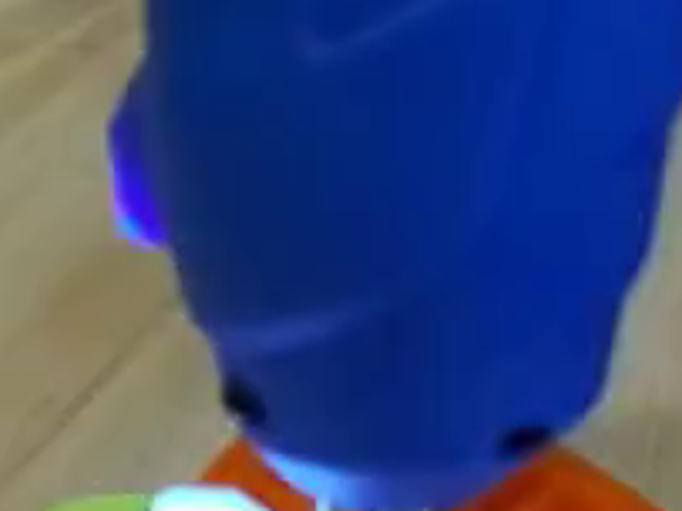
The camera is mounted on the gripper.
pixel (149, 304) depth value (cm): 50.4
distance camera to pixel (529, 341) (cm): 9.9
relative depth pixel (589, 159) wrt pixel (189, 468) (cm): -33.2
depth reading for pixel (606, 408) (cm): 51.3
